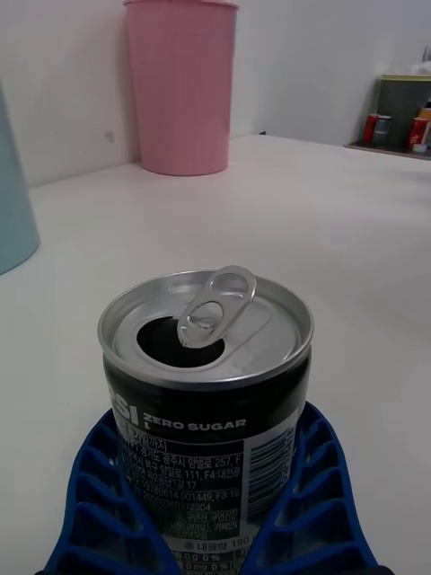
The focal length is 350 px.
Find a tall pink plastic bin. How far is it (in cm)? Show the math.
Pixel: (183, 84)
Edges: (131, 88), (231, 88)
Size in the image = 231 - 131 = 100 px
Real size ≈ 15.4 cm
Depth = focal length * real size / size in the image = 350 * 15.4 / 100 = 53.9 cm
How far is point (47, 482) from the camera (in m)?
0.154
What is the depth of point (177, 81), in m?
0.493
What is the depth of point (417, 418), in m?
0.183
